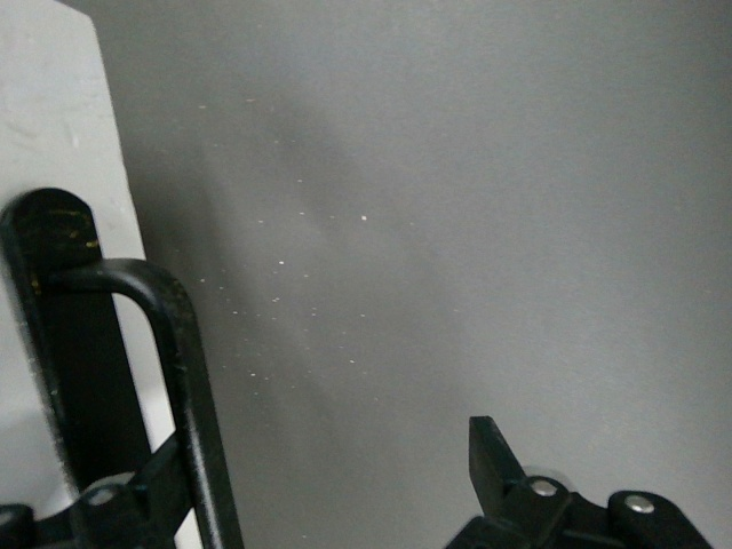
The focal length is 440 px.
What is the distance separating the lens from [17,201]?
112 millimetres

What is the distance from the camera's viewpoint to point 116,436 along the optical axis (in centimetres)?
13.8

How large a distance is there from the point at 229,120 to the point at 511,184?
0.169 m

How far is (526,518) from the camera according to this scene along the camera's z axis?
0.094 m

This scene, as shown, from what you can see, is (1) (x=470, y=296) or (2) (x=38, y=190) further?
(1) (x=470, y=296)

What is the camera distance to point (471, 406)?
297 millimetres

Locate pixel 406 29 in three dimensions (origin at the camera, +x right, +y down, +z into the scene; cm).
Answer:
(2.0, -13.6, 23.9)

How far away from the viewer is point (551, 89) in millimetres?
243

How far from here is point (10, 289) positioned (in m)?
0.112

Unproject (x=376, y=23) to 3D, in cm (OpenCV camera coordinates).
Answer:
(0.4, -13.9, 23.9)

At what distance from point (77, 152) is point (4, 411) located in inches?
2.89

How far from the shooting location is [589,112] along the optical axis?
0.803 ft

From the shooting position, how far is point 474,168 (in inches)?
10.09

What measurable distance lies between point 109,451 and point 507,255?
0.727 ft

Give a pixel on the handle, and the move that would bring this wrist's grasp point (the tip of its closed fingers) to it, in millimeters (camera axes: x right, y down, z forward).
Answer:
(173, 344), offset (-41, -45, -48)

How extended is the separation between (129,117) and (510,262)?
243mm

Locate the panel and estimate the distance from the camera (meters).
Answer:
[57, 150], 0.124 meters

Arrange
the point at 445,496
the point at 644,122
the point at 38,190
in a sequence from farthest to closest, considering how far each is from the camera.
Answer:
the point at 445,496
the point at 644,122
the point at 38,190
